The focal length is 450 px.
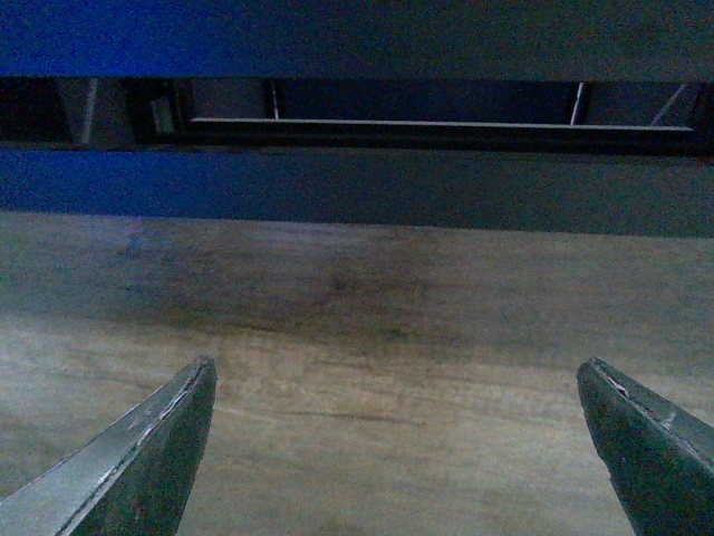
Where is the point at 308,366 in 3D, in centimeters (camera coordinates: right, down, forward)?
(-3.0, 5.8, 27.8)

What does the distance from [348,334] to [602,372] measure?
7.77 inches

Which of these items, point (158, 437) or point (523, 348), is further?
point (523, 348)

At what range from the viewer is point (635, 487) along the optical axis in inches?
3.25

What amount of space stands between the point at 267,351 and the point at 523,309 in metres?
0.162

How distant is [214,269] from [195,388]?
0.225 meters

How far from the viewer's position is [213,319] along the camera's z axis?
0.288 metres

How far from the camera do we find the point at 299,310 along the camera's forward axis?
0.939ft

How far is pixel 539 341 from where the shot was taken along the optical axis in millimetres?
268

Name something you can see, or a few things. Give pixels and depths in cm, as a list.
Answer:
- wood-grain panel (368,303): 28.5 cm

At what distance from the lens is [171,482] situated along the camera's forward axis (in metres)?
0.081

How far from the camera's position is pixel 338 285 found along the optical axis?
291 millimetres

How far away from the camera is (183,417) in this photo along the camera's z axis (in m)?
0.083

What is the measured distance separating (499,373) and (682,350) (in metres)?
0.104

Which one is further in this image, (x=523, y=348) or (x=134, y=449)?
(x=523, y=348)

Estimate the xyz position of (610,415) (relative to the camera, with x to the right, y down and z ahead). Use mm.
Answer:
(51, 29, 88)

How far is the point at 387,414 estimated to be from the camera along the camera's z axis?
0.901ft
